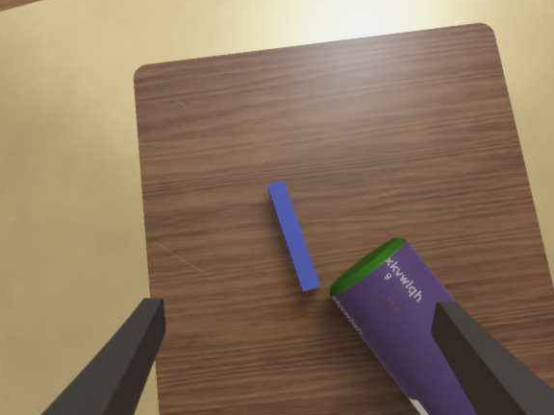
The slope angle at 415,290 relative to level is 16 degrees.
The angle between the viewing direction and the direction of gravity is 10 degrees.
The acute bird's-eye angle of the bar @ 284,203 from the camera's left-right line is 72 degrees.
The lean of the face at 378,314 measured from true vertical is 57 degrees.
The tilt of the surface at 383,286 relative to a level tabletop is 10 degrees.
